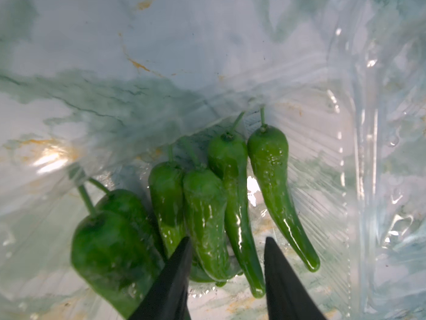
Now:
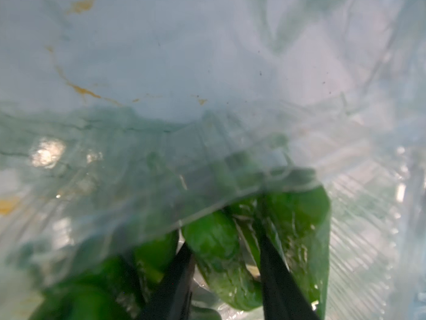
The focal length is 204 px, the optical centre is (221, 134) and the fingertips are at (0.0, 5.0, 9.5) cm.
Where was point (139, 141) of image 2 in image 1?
[174, 107]
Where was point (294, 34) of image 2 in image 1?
[289, 28]
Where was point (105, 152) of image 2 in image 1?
[148, 113]
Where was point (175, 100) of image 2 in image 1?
[201, 76]
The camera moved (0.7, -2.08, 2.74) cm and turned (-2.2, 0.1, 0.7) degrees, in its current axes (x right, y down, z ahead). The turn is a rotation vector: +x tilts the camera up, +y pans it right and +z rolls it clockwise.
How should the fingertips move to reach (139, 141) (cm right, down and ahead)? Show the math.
Same point in image 1: (174, 107)
Lens distortion: small
Without the rotation = (174, 107) rotated by (2.2, -0.1, -0.7) degrees = (173, 100)
Shift in y = 100 − 141 = -41 px
Pixels from centre = 100 − 134 = -34 px
Depth = (focal length × move down − pixels from centre × move ahead) ÷ shift = (204 × (-2.08) − (-34) × 2.74) ÷ (-41) = (-424.32 − (-93.16)) ÷ (-41) = -331.16 ÷ (-41) = 8.1 cm
Right of the camera = (x − centre x) × depth ÷ focal length = (139 − 221) × 8.1 ÷ 204 = -3.3 cm
Down from the camera = (y − centre y) × depth ÷ focal length = (141 − 134) × 8.1 ÷ 204 = 0.3 cm
Offset = (right, down, depth) − fingertips = (-3.3, 0.3, 8.1) − (0.0, 5.0, 9.5) = (-3.3, -4.7, -1.4) cm
Between the fingers? no
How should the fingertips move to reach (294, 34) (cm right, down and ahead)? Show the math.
Same point in image 1: (289, 28)
Lens distortion: small, but non-square pixels can throw off triangulation
Depth by eye ≈ 8.3 cm
Right of the camera ≈ 2.9 cm
Down from the camera ≈ -3.8 cm
Offset = (right, down, depth) − fingertips = (2.9, -3.8, 8.3) − (0.0, 5.0, 9.5) = (2.9, -8.8, -1.2) cm
Between the fingers? no
